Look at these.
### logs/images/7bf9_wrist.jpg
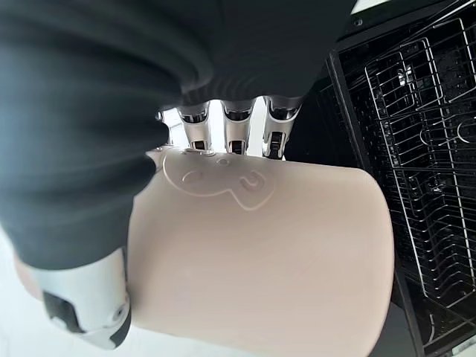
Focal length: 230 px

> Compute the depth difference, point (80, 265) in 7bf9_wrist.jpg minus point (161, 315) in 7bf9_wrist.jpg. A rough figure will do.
-1 in
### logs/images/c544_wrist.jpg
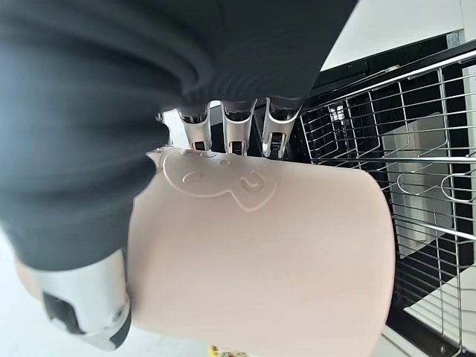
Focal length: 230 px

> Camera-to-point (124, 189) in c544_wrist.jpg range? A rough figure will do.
3 in
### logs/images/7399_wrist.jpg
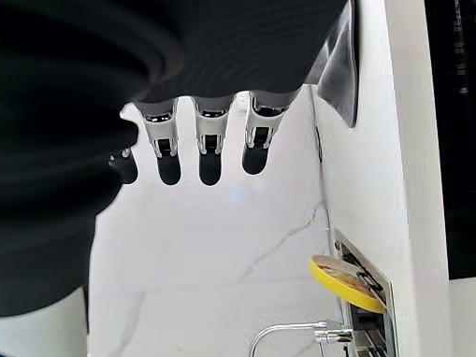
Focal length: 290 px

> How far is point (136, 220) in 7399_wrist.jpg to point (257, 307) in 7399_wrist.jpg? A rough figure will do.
17 in
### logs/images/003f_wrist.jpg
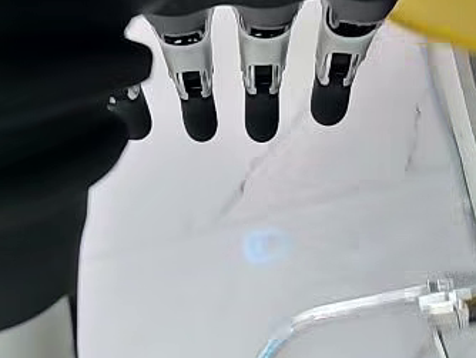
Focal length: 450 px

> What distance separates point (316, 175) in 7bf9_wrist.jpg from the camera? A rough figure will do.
4 in
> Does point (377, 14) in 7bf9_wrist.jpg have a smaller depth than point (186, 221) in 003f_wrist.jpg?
yep
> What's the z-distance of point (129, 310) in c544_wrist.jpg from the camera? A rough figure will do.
4 in
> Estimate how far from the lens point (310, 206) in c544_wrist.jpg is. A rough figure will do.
4 in
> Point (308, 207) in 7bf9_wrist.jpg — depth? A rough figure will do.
4 in
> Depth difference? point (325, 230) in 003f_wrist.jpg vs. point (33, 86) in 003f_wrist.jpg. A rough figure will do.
22 in
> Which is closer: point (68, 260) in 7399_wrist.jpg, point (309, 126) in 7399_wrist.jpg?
point (68, 260) in 7399_wrist.jpg
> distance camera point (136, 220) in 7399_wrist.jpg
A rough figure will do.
31 in
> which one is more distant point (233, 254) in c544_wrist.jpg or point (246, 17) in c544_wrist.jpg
point (233, 254) in c544_wrist.jpg
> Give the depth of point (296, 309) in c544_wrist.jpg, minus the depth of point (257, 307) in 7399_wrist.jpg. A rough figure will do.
-29 in
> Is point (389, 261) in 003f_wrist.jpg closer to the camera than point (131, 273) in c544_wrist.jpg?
nope
